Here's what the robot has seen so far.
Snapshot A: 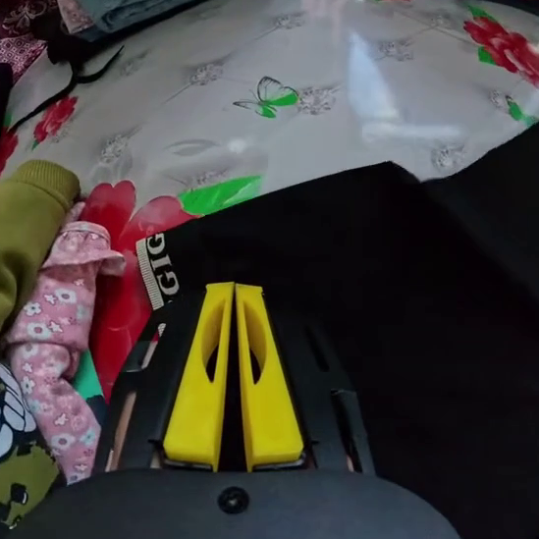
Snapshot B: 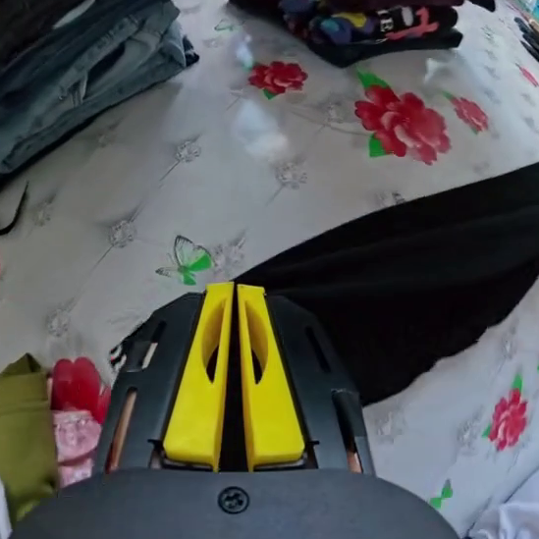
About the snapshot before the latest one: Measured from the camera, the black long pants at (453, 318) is 16.2 cm away.
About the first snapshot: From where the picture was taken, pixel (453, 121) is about 18.2 cm away.
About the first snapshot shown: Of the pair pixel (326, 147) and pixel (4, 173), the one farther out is pixel (4, 173).
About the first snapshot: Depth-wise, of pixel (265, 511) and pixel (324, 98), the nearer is pixel (265, 511).
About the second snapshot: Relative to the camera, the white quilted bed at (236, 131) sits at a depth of 29.2 cm.
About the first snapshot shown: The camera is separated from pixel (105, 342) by 18.2 cm.
